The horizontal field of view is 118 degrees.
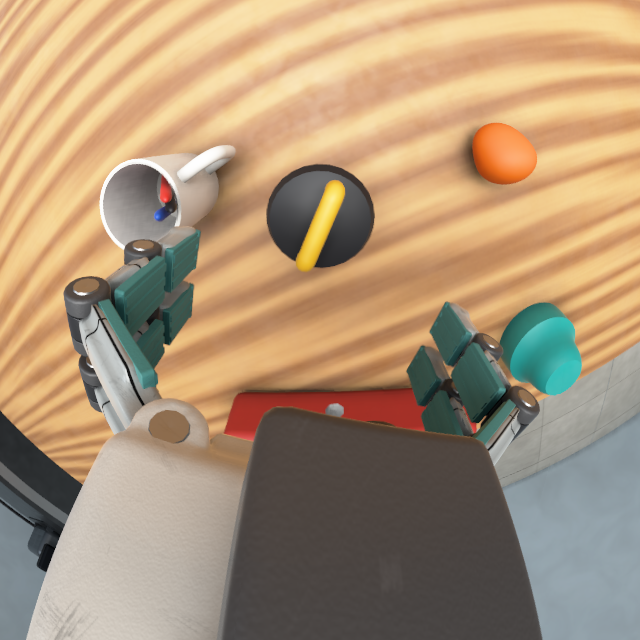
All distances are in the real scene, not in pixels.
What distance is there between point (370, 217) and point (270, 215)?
0.066 meters

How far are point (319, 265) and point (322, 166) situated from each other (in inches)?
2.70

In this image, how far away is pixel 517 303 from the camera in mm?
335

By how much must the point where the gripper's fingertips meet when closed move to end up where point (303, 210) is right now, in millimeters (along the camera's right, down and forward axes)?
(-8, -64, 41)

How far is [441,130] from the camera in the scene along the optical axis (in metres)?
0.239

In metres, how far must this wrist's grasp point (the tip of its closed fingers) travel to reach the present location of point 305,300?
0.193

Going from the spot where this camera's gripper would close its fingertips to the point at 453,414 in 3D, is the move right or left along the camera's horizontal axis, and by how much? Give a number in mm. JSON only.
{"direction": "right", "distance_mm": 59}

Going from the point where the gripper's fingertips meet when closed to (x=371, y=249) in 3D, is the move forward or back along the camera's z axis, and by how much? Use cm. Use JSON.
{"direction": "forward", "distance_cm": 15.8}

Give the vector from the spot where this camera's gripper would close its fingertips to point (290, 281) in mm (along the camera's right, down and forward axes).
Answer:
(-29, -35, 180)

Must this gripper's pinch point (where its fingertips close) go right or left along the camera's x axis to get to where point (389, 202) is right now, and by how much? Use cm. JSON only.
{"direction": "right", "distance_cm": 6.9}

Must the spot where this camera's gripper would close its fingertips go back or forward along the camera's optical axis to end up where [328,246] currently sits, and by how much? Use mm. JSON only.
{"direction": "forward", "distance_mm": 54}

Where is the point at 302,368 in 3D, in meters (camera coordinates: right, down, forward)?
(-0.022, 0.062, 0.394)

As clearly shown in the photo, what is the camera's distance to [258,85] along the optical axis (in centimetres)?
22.2

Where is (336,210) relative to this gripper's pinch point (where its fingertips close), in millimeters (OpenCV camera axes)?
(12, -57, 21)

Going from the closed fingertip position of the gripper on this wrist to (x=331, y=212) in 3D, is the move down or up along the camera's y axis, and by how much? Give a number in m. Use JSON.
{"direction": "up", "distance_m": 0.055}

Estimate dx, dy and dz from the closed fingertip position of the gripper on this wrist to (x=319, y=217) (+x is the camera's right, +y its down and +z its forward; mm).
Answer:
(2, -53, 22)

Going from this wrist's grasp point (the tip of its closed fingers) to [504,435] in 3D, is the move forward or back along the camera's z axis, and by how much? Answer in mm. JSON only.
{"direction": "back", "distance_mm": 71}

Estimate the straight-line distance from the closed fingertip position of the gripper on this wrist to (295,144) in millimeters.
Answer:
188

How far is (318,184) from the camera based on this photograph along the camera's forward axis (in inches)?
7.24

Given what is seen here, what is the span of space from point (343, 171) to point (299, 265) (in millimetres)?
69
